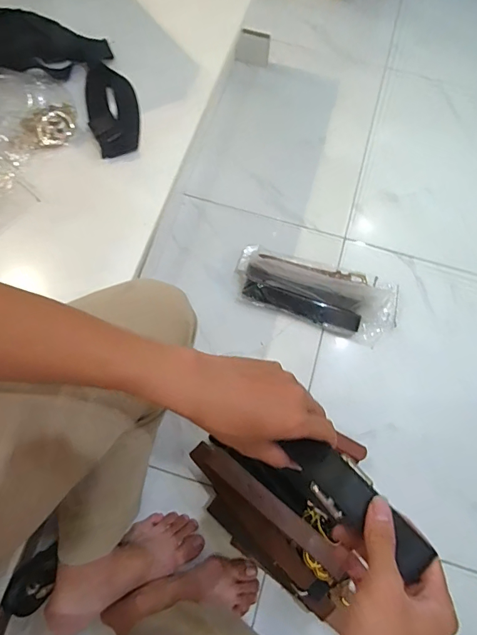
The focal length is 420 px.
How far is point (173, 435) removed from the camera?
77.5 centimetres

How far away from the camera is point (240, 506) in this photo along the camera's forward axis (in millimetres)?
653

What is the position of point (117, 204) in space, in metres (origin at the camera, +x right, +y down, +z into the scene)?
(-0.183, -0.170, 0.629)

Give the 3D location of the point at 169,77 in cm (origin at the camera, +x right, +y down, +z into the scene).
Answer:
(-13.8, -48.2, 83.6)

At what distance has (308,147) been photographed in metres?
1.086

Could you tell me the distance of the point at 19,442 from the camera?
39.0cm

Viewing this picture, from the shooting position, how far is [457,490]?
0.781 metres

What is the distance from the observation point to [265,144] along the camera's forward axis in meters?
1.077

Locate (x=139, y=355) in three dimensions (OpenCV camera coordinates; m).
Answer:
(-0.076, 0.030, 0.321)

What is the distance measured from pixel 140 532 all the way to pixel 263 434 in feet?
1.636

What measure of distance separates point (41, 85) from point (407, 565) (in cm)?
81.9

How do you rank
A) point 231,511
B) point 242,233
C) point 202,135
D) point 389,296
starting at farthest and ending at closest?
point 202,135
point 242,233
point 389,296
point 231,511

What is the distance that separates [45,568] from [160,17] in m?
1.083

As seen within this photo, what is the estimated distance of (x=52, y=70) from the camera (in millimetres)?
705

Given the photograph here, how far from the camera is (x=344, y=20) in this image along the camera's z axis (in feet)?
4.158

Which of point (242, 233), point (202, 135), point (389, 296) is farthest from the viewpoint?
point (202, 135)

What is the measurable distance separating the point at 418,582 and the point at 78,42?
88.7 centimetres

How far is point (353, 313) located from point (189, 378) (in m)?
0.605

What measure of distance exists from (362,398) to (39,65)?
84.4cm

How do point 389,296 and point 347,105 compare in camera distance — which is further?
point 347,105

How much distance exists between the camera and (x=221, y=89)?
115.3 cm

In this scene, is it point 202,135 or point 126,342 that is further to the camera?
point 202,135

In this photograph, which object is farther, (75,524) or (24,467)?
(75,524)
